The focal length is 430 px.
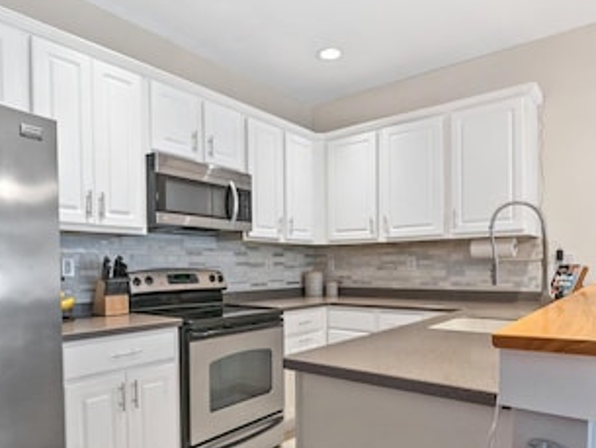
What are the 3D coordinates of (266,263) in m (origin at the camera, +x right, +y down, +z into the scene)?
(-0.28, 0.38, 3.77)

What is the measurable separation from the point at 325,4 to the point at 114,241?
1.95 metres

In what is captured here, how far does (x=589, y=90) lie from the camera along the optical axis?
2964mm

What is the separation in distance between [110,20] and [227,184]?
4.04 feet

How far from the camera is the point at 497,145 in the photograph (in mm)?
3027

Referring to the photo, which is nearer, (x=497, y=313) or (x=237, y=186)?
(x=497, y=313)

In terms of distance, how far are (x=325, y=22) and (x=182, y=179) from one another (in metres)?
1.39

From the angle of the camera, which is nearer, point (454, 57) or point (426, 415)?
point (426, 415)

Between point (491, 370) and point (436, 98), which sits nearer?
point (491, 370)

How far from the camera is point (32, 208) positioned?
1.67 m

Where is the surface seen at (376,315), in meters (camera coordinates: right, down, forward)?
(0.59, 0.71, 3.15)

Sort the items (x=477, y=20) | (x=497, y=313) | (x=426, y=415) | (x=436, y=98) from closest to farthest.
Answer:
(x=426, y=415), (x=497, y=313), (x=477, y=20), (x=436, y=98)

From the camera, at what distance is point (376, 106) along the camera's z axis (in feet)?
13.2

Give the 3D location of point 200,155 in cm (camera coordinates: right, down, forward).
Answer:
(-65, -43, 289)

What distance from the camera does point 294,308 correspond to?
3118mm

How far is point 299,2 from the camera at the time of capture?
273 centimetres

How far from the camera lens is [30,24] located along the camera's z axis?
7.01 feet

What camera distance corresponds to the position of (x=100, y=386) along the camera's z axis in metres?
1.90

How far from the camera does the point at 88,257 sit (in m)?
2.54

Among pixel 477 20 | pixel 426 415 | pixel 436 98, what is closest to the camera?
pixel 426 415

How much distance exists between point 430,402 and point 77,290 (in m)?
2.19

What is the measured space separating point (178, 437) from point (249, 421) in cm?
48

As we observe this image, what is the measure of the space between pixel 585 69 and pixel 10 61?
134 inches
